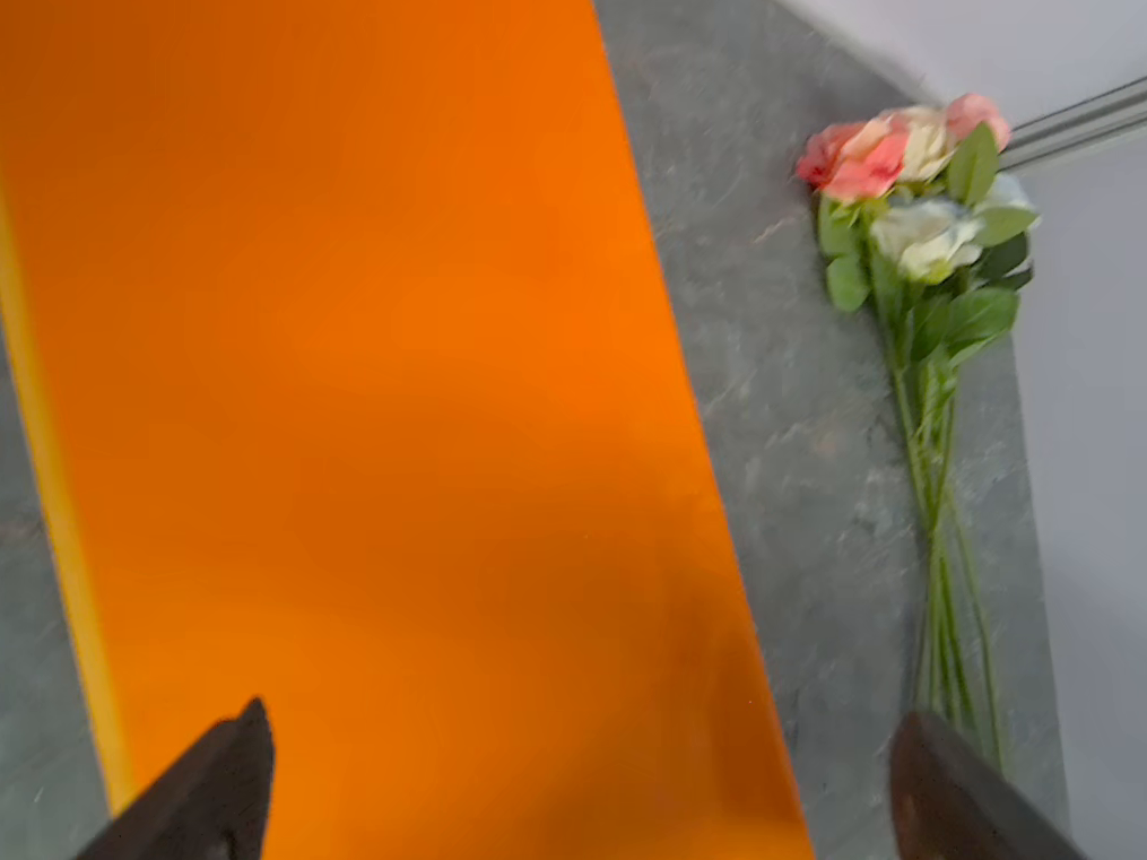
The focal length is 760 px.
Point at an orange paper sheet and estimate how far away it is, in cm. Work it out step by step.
Position in the image: (370, 441)
Edge pixels: (42, 494), (674, 330)
Span in pixels = sqrt((674 - 42)**2 + (494 - 330)**2) = 653 px
Real span ~ 28.6 cm
Depth = focal length * real span / span in pixels = 760 * 28.6 / 653 = 33.3 cm
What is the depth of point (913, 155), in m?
0.543
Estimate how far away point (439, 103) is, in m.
0.353
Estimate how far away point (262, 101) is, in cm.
30.4
